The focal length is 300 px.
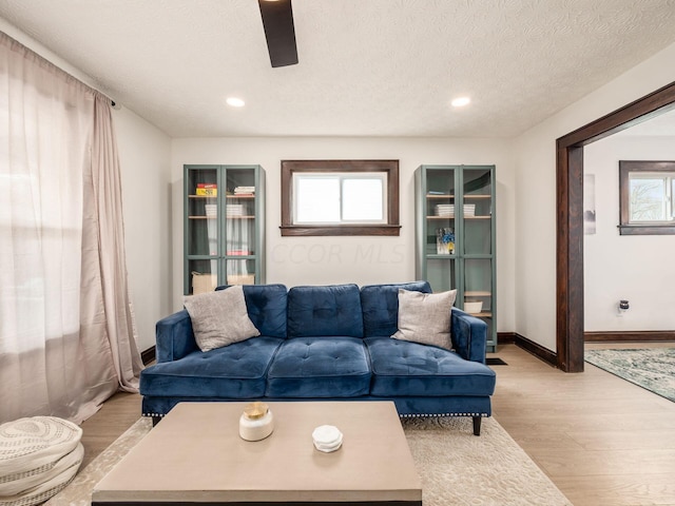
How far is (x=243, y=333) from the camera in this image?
2396 mm

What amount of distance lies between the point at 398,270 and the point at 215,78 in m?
2.68

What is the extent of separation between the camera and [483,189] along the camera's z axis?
3469 mm

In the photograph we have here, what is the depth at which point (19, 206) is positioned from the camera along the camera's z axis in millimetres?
1837

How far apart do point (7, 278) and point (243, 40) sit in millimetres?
2022

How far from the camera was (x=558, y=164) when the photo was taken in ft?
9.91

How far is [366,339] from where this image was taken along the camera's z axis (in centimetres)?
251

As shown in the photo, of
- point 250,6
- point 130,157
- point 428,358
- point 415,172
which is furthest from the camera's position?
point 415,172

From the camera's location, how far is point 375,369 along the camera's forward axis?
1.94m

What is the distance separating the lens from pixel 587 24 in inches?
71.1

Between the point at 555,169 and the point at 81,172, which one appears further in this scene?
the point at 555,169

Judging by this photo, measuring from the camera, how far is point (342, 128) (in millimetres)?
3375

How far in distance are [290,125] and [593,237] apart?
3985 mm

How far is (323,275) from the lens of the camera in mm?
3686

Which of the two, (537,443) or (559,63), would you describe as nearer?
(537,443)

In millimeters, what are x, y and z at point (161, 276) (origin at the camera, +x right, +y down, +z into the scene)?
(-2007, 271, 3438)

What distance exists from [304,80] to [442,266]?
2447mm

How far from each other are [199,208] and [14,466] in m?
2.55

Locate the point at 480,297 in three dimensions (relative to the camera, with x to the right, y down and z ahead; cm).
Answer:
(166, 52, 349)

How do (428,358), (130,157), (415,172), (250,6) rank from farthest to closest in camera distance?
(415,172)
(130,157)
(428,358)
(250,6)

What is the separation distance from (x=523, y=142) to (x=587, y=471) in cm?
326

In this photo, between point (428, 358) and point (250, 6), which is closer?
point (250, 6)

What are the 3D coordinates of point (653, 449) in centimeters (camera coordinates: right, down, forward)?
(188, 117, 179)
